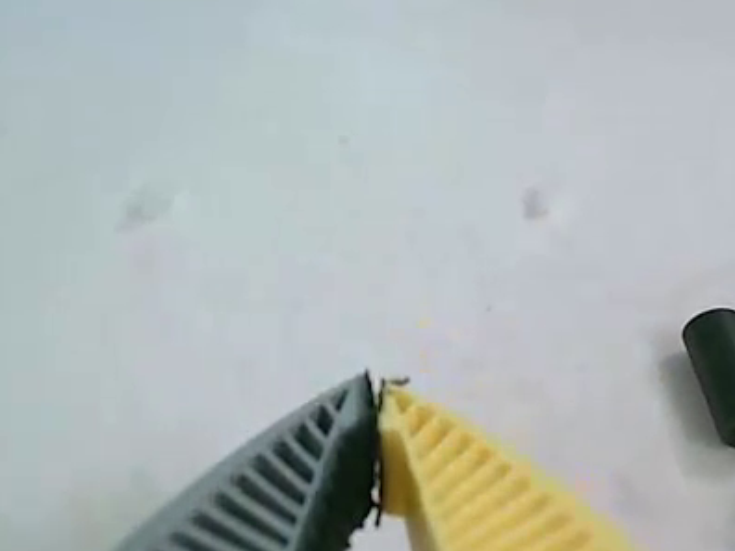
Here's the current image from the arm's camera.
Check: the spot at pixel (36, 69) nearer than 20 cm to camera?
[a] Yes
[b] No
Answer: b
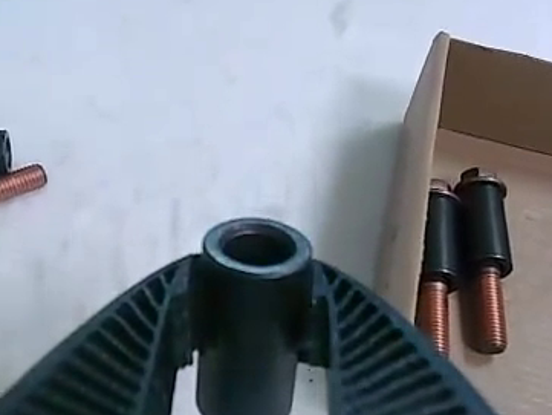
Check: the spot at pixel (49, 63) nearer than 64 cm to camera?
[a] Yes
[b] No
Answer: a
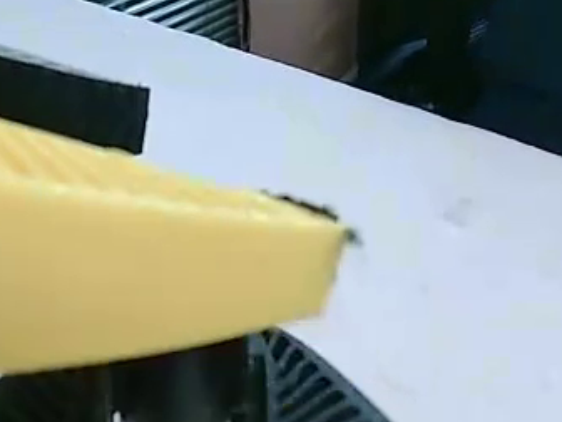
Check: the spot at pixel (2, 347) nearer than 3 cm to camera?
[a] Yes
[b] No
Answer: b
